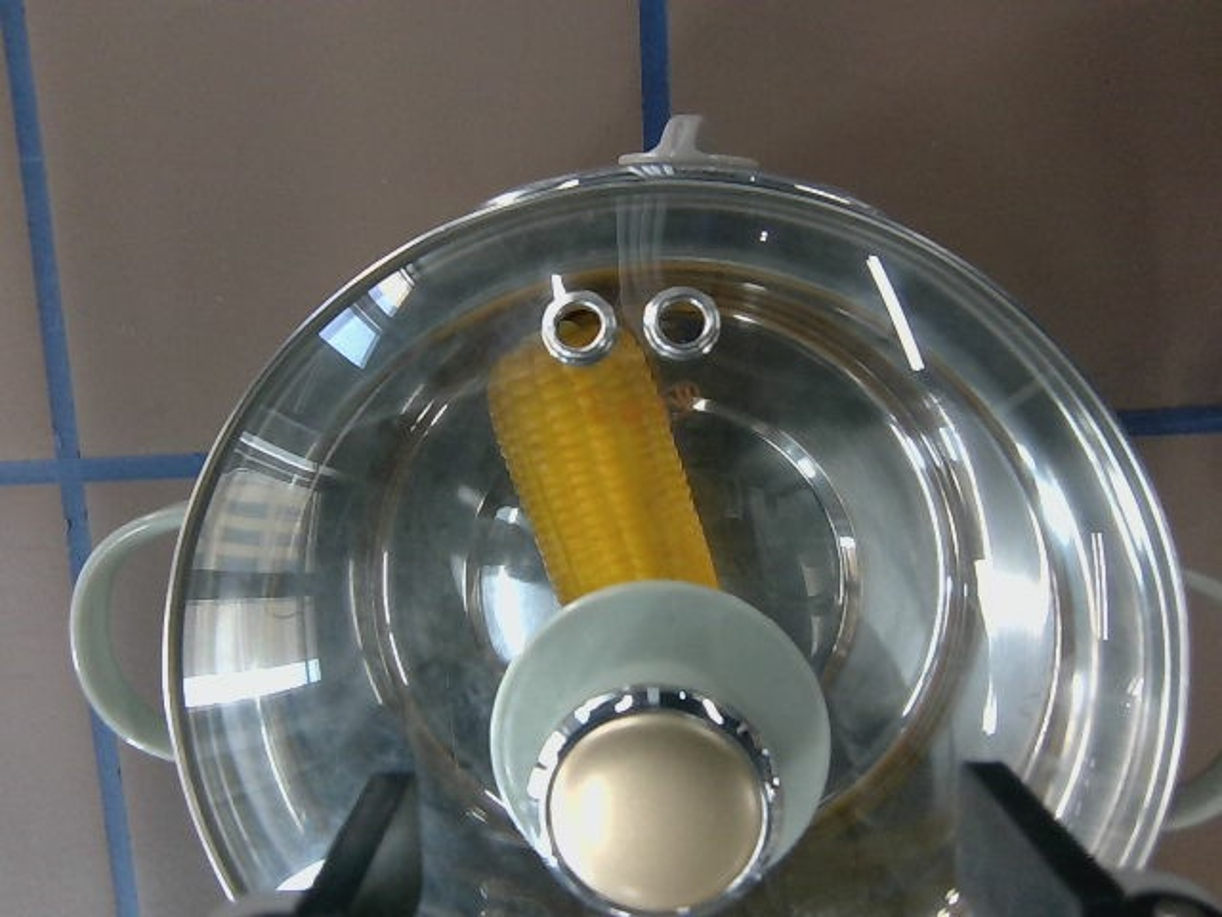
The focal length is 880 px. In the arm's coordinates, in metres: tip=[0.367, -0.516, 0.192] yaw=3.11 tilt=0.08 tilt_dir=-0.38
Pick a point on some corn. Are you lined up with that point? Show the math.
Corn: pixel (583, 430)
Where the gripper would land: (682, 784)
Offset right in the image: about -0.026 m
Offset up in the image: about 0.061 m
Image right, in the arm's axes = (cos(yaw), sin(yaw)) = (cos(3.11), sin(3.11)) = (-1.000, 0.032)
Image up, in the arm's axes = (-sin(yaw), cos(yaw)) = (-0.032, -1.000)
Move = offset right * image right + offset up * image up = -0.026 * (-1.000, 0.032) + 0.061 * (-0.032, -1.000) = (0.024, -0.062) m
New position = tip + move = (0.367, -0.516) + (0.024, -0.062) = (0.391, -0.578) m
Length of the move = sqrt(0.024^2 + (-0.062)^2) = 0.066 m
Lined up (within 0.02 m)? 0.066 >= 0.02, so no
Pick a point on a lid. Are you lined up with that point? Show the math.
Lid: pixel (919, 491)
Where the gripper would land: (682, 784)
Offset right in the image: about 0.075 m
Offset up in the image: about 0.039 m
Image right, in the arm's axes = (cos(yaw), sin(yaw)) = (cos(3.11), sin(3.11)) = (-1.000, 0.032)
Image up, in the arm's axes = (-sin(yaw), cos(yaw)) = (-0.032, -1.000)
Move = offset right * image right + offset up * image up = 0.075 * (-1.000, 0.032) + 0.039 * (-0.032, -1.000) = (-0.076, -0.037) m
New position = tip + move = (0.367, -0.516) + (-0.076, -0.037) = (0.291, -0.553) m
Length of the move = sqrt((-0.076)^2 + (-0.037)^2) = 0.085 m
Lined up (within 0.02 m)? 0.085 >= 0.02, so no
